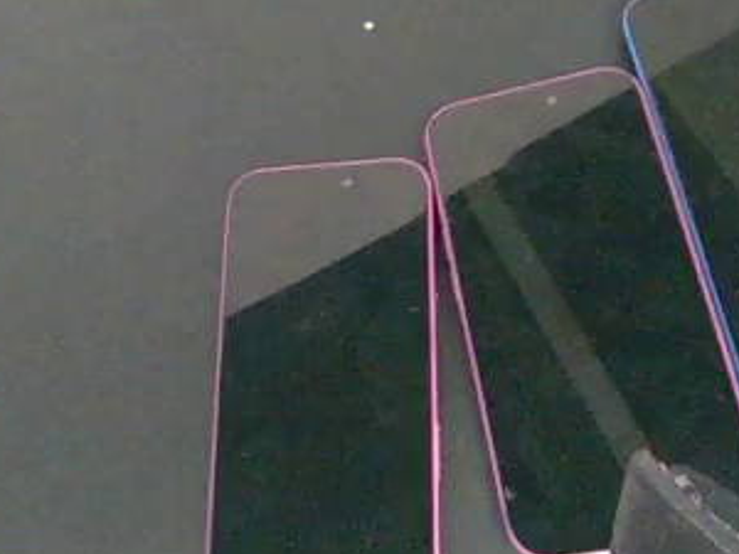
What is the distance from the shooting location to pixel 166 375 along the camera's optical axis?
0.33 meters

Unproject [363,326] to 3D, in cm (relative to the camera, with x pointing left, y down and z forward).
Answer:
(0.3, 1.5, 31.9)

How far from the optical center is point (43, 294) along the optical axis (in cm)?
34.9

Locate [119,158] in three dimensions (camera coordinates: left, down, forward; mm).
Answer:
(96, -45, 361)

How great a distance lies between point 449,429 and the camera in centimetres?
30.7

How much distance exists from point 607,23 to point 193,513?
21.6 cm

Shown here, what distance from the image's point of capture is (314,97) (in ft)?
1.16

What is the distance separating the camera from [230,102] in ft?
1.18

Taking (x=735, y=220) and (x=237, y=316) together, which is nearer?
(x=735, y=220)

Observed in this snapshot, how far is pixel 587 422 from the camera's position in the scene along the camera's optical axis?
0.972 ft

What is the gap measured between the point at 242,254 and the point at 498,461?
109 millimetres

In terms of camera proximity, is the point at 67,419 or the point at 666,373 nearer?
the point at 666,373

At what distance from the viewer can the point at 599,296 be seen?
0.31 m

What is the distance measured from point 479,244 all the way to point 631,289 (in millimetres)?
48

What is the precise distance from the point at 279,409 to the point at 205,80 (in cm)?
13.2

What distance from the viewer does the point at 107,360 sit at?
33.6 cm

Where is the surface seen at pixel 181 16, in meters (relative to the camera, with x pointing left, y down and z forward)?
(0.076, -0.105, 0.377)

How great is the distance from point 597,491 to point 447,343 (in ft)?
0.20

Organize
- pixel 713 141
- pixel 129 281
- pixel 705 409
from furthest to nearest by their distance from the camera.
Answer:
pixel 129 281, pixel 713 141, pixel 705 409

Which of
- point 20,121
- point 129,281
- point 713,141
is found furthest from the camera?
point 20,121

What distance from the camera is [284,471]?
310 millimetres

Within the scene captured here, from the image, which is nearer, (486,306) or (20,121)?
(486,306)

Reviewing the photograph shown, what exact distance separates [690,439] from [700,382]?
16 millimetres
